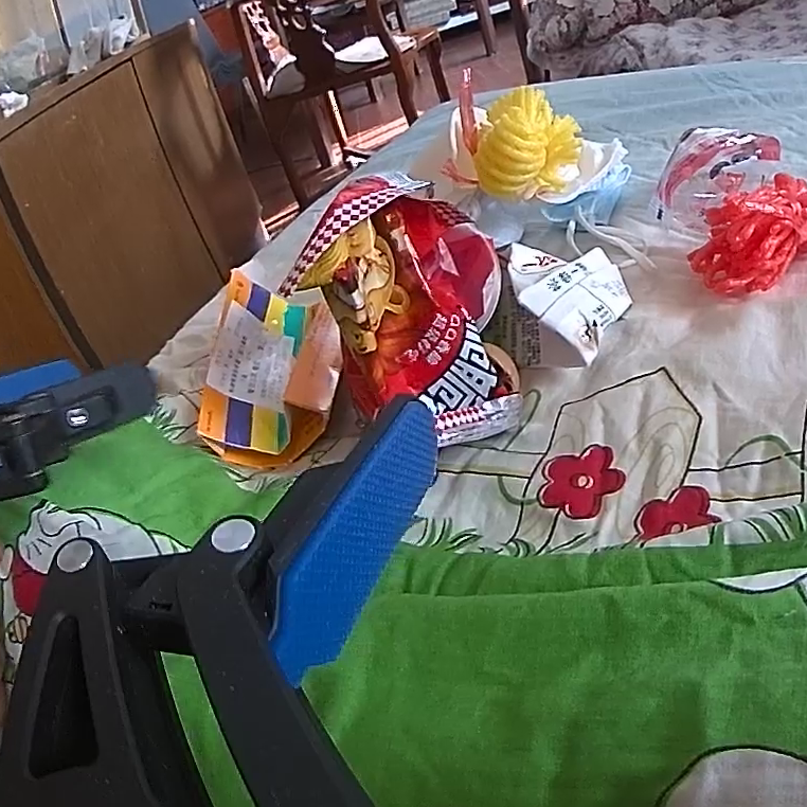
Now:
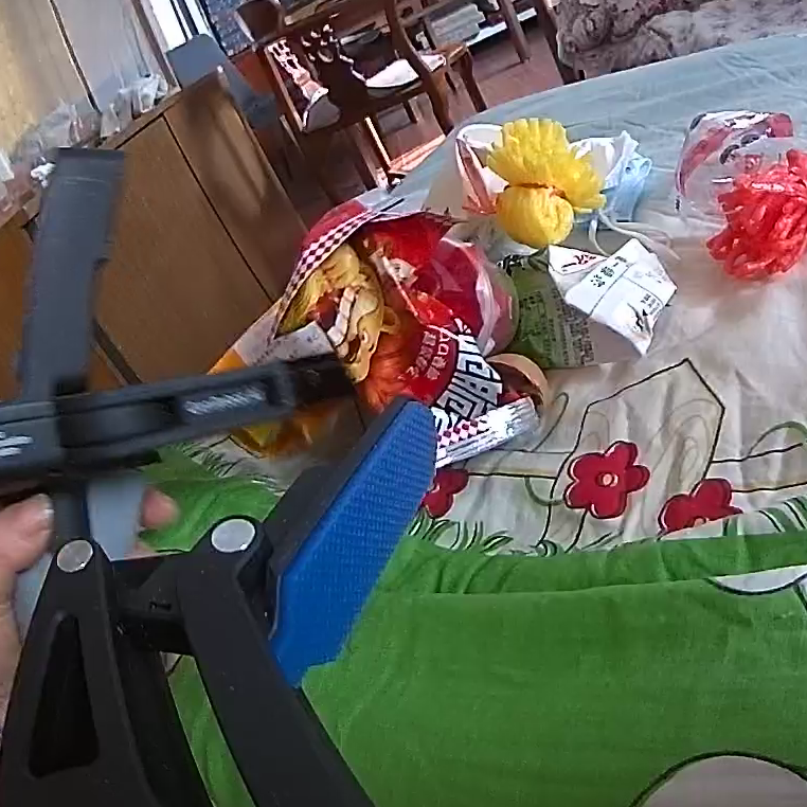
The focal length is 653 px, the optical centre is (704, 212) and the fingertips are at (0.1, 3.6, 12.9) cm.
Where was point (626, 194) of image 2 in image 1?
[605, 199]
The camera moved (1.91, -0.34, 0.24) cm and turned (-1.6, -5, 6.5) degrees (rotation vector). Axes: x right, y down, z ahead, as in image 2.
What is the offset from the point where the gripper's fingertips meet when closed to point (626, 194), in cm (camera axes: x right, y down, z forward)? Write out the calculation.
Match in image 1: (605, 199)
Lens distortion: small
With the camera's turn undone = (605, 199) rotated by (1.6, 5, -6.5) degrees = (661, 189)
Disparity in x = 661 - 626 = 35 px
Pixels from centre = 661 - 704 = -43 px
Depth = (focal length * move right - pixels from centre * move ahead) / disparity = (653 * 1.91 - (-43) * 0.24) / 35 = (1247.23 - (-10.32)) / 35 = 1257.55 / 35 = 35.9 cm
Right of the camera = (x - centre x) * depth / focal length = (626 - 704) * 35.9 / 653 = -4.3 cm
Down from the camera = (y - centre y) * depth / focal length = (194 - 212) * 35.9 / 653 = -1.0 cm
From the fingertips = (right, down, depth) - fingertips = (-4.3, -1.0, 35.9) - (0.1, 3.6, 12.9) = (-4.4, -4.6, 23.0) cm
If I closed now, would that point be between the fingertips? no
